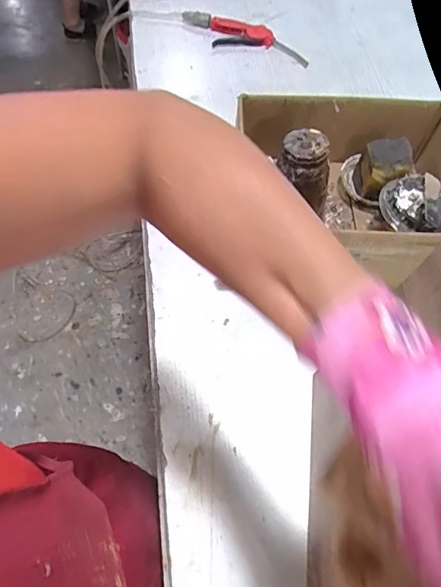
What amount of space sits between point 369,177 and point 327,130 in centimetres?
11.2

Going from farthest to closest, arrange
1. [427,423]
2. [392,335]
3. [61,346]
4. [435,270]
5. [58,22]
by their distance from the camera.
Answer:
[58,22] > [61,346] > [435,270] > [392,335] > [427,423]

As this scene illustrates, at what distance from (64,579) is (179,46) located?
3.004 ft

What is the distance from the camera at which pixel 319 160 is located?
1.715ft

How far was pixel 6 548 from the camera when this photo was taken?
0.186 meters

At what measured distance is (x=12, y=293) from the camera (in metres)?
1.531

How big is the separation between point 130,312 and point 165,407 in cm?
105.8

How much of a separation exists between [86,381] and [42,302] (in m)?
0.326

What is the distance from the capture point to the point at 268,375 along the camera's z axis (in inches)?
21.85

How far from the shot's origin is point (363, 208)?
67.8cm

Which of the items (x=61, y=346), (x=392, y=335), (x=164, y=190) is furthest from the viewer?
(x=61, y=346)

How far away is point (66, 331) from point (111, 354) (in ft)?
0.597

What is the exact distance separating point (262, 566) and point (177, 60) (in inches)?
33.60

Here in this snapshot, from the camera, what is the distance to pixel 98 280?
1601mm

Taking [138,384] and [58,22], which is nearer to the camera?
[138,384]

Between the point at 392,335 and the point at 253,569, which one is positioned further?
the point at 253,569

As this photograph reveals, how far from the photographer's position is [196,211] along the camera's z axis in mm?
233

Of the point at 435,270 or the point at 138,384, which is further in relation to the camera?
the point at 138,384

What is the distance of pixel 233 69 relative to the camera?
85.3 cm

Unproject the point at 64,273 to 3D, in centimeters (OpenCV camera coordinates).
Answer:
(-58.2, -7.5, 159.8)

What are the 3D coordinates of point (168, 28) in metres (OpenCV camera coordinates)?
(-0.109, -0.561, 0.910)

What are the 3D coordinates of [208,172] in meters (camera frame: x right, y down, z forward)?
(-0.007, -0.065, 0.232)

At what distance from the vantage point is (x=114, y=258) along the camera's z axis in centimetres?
161.9
